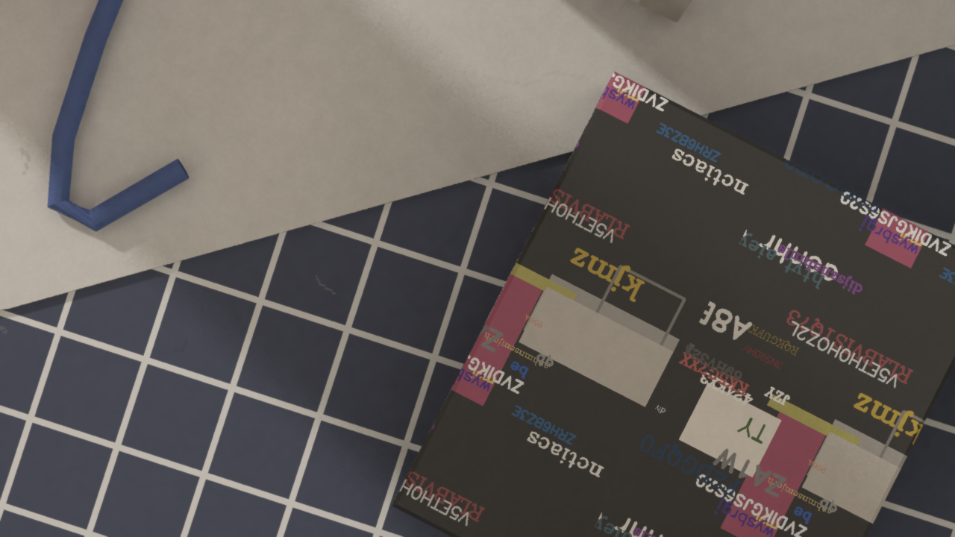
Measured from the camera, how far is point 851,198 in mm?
360

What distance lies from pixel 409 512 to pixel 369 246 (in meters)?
0.058

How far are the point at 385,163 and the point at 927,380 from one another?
0.112 m

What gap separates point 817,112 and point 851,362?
2.21 inches

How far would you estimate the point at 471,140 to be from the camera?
38.8 cm

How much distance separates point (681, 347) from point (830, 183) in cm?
4.1

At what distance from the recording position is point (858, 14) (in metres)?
0.388

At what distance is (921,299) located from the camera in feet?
1.178

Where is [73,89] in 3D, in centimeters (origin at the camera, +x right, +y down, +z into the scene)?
(-7.8, -3.5, 38.4)

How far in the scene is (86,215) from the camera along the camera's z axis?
0.384m

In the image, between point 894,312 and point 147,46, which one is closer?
point 894,312

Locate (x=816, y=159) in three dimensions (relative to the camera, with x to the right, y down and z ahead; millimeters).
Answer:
(67, -21, 389)

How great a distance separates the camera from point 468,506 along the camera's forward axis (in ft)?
1.178

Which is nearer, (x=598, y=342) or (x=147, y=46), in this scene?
(x=598, y=342)

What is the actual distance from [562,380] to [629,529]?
3.0 centimetres

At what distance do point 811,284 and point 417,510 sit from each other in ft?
0.271

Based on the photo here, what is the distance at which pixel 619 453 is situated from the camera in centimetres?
35.9

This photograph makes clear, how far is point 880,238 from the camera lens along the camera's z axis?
35.9 cm

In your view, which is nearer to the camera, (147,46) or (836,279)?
(836,279)

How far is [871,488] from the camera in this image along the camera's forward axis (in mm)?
359

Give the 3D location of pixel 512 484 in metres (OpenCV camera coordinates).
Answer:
(0.006, 0.039, 0.359)
